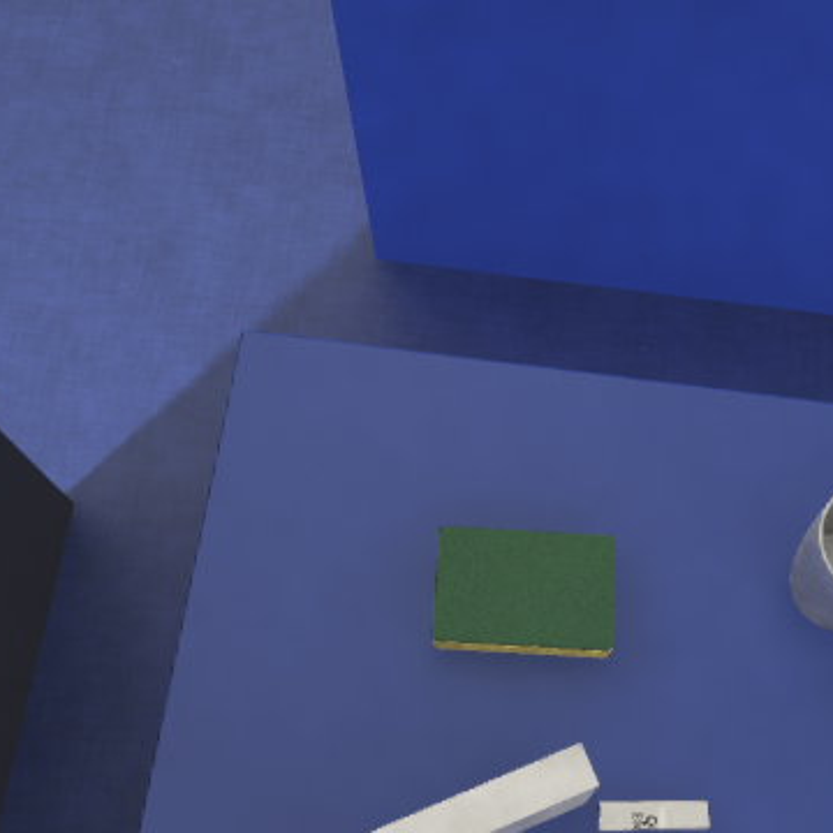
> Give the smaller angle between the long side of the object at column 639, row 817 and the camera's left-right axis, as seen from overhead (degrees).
about 0 deg
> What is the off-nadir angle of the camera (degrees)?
about 20 deg
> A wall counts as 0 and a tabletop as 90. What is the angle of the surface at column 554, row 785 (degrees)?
about 89 deg
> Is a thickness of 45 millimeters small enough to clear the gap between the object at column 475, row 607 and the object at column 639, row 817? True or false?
true
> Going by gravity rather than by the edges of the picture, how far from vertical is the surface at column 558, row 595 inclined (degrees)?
about 90 deg
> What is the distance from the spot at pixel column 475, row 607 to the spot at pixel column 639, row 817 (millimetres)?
about 161 millimeters
